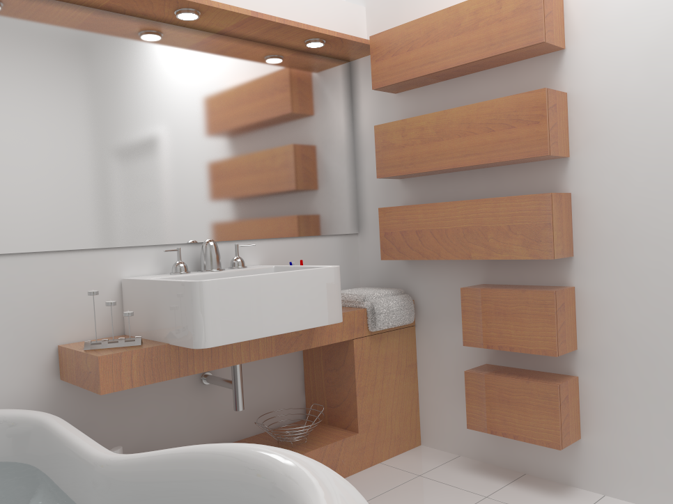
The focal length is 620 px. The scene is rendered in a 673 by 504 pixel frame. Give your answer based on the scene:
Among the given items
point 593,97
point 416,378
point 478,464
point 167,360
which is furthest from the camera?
point 416,378

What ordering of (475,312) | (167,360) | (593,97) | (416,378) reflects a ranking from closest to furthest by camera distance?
(167,360) < (593,97) < (475,312) < (416,378)

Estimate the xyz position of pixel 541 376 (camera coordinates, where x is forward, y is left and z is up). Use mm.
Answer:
(2409, -803, -490)

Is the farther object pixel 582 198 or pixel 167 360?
pixel 582 198

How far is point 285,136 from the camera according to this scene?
9.49 ft

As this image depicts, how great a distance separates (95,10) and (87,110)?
0.37 metres

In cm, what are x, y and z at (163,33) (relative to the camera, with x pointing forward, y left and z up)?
(248, 69, 87)

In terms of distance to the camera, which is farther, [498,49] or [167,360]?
[498,49]

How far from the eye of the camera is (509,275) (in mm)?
2578

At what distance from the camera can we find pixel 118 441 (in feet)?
7.67

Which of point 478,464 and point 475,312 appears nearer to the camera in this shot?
point 475,312

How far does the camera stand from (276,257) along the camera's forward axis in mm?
2858

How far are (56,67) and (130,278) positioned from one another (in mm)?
790

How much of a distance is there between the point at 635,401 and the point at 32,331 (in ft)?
7.06

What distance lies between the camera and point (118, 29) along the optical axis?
7.72 ft

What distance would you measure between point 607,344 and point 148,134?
1.93 metres

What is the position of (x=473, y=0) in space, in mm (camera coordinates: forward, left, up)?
(2436, -540, 994)

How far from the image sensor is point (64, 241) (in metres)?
2.21

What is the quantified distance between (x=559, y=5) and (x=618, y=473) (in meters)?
1.77

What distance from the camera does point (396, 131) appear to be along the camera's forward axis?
2771 millimetres

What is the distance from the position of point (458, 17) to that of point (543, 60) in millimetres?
384

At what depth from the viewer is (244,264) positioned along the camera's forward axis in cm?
262

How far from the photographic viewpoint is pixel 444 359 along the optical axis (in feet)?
9.36
